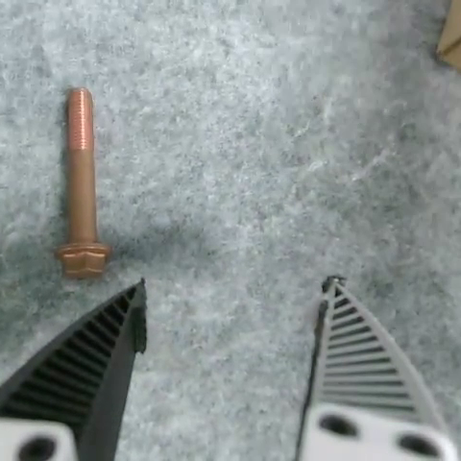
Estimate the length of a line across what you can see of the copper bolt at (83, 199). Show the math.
True span ~ 7.6 cm
Edge pixels: (83, 88), (83, 278)
Span in the image = 278 - 88 = 190 px
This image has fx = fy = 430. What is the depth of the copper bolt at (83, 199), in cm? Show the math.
Distance = focal length * true span / span in the image = 430 * 7.6 / 190 = 17.2 cm
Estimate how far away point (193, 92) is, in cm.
18.6
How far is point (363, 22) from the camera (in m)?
0.209
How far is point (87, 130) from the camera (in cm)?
16.9
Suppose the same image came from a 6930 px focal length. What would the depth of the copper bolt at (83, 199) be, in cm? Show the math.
Distance = focal length * true span / span in the image = 6930 * 7.6 / 190 = 277.2 cm
